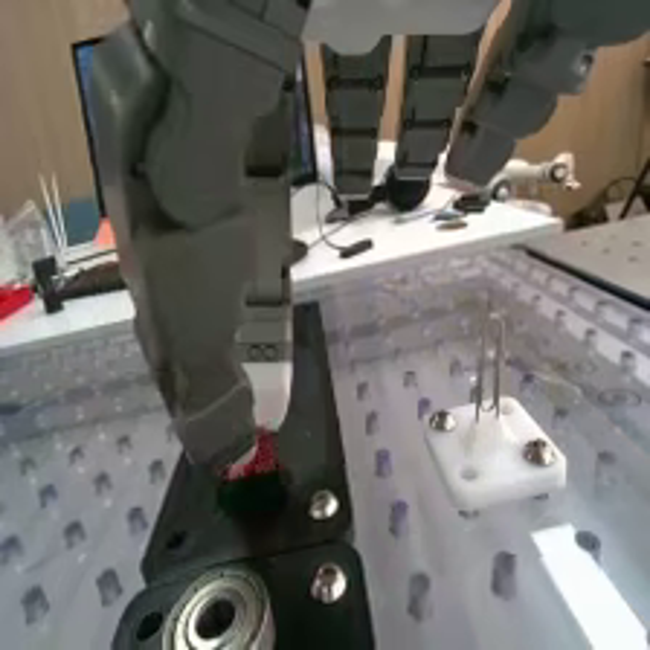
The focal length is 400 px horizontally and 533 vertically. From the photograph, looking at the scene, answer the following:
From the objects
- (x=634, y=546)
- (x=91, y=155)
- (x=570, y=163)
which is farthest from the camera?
(x=570, y=163)

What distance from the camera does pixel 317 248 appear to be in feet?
2.589

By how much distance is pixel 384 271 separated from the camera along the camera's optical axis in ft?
2.131

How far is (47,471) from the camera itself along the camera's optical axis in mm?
194

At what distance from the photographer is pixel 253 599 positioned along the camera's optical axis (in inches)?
3.56

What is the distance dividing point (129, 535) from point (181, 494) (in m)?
0.023

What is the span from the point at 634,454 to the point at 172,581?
0.159 m

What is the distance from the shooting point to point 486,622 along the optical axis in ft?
0.339

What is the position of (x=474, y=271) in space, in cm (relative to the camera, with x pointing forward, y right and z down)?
(32.4, 11.8, -3.2)

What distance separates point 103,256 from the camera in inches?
47.88

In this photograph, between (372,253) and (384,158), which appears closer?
(372,253)

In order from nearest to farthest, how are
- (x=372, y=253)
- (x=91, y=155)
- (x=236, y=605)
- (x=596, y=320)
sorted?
(x=236, y=605), (x=596, y=320), (x=372, y=253), (x=91, y=155)

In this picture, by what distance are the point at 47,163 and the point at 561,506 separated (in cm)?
316.9

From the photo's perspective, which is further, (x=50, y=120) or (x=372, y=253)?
(x=50, y=120)

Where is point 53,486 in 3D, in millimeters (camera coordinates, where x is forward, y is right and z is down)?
(184, -128, 57)

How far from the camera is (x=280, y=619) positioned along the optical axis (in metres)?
0.103

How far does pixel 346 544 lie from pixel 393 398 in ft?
0.269

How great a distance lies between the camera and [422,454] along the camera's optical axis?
6.26 inches

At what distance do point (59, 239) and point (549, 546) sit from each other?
141.0 centimetres

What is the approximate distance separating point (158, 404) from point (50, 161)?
297.5 centimetres

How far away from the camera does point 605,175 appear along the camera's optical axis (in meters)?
2.739

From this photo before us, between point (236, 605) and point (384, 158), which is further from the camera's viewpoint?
point (384, 158)

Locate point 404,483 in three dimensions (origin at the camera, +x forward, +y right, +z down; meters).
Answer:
(0.148, 0.028, 0.045)
